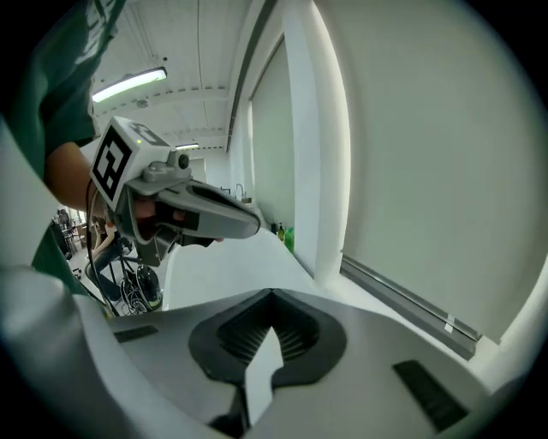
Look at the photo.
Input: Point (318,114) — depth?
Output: roughly 410 mm
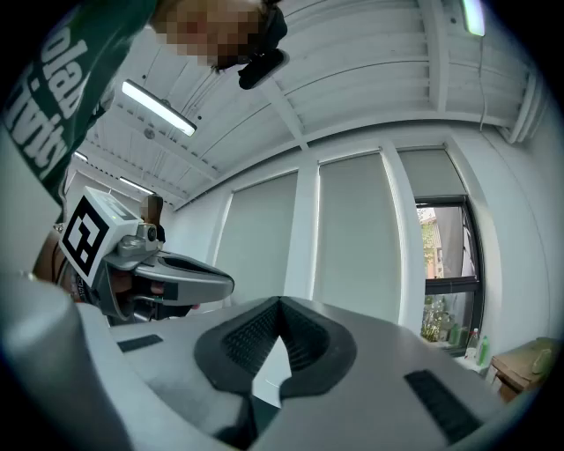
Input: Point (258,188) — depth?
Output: roughly 2054 mm
